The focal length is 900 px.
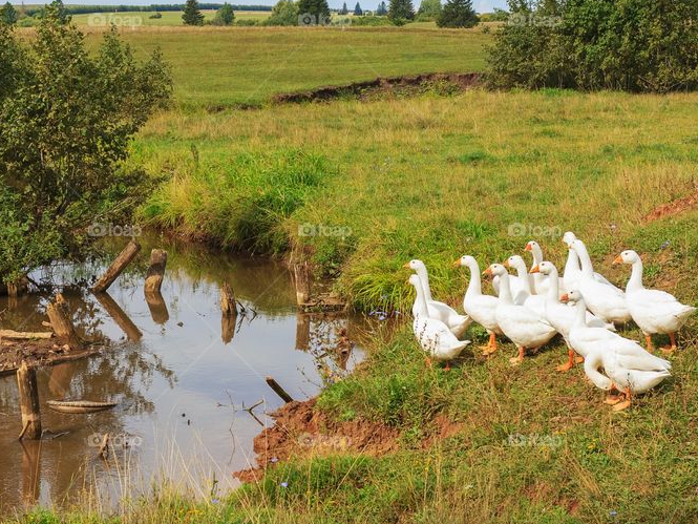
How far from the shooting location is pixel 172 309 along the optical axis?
16789mm

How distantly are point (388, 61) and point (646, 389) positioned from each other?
48.2 metres

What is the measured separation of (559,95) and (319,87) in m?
12.0

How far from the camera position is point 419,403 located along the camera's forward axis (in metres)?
9.82

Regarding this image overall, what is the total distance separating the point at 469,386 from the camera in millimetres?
9824

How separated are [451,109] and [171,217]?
14186mm

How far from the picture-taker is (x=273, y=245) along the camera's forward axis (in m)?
18.7

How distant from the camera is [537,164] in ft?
68.0

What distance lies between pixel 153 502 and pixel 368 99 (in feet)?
117

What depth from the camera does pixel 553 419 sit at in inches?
353

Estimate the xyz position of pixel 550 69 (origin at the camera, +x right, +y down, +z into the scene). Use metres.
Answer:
(9.29, -8.87, 42.18)

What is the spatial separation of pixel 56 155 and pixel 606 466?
12481 millimetres

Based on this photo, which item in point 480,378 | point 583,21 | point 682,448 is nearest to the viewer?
point 682,448

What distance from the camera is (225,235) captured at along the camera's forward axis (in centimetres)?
1945

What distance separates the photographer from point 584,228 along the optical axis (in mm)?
14288

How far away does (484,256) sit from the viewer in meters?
14.1

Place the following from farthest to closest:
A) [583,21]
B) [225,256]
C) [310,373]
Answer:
[583,21], [225,256], [310,373]

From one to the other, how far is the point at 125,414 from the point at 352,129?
17.6m

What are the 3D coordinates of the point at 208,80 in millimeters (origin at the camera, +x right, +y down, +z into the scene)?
(-7218, -9318, 46016)

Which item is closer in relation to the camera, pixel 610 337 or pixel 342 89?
pixel 610 337

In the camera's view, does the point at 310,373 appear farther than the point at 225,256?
No

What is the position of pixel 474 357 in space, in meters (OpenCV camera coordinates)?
(1.45, 1.10, 10.55)

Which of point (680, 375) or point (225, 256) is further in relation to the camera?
point (225, 256)
